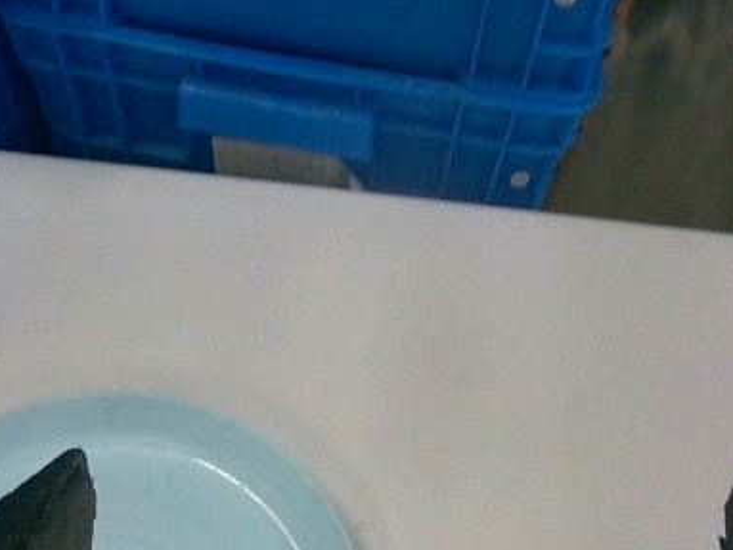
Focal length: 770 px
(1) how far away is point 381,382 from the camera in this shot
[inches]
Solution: 13 inches.
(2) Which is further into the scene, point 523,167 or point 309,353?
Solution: Point 523,167.
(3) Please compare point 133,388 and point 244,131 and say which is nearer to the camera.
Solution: Point 133,388.
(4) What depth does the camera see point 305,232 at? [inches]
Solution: 15 inches.
